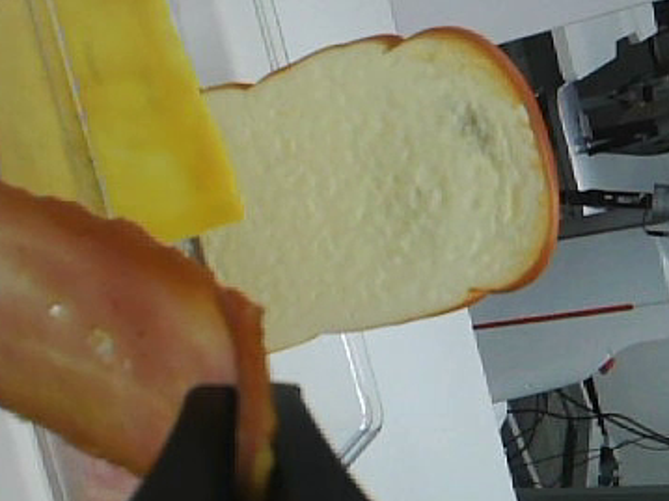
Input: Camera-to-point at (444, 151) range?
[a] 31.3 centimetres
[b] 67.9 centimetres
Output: a
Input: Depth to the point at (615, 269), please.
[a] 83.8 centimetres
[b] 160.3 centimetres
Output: b
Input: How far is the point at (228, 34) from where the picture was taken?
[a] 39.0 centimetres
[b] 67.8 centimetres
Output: a
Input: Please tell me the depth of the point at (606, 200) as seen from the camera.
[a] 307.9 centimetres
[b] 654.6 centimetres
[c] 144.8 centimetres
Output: c
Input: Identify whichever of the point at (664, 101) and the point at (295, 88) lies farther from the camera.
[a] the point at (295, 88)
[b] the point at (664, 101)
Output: b
